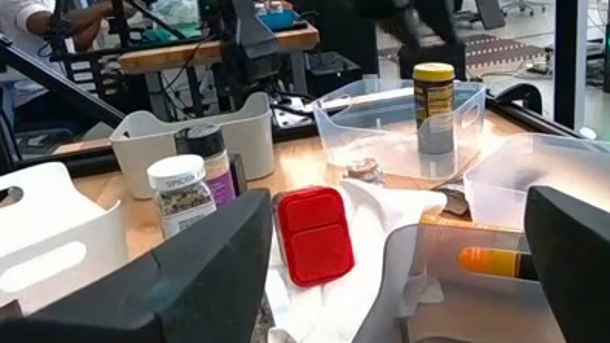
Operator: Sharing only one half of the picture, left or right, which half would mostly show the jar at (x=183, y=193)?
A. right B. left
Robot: B
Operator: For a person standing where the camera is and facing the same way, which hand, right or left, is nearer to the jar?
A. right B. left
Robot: B
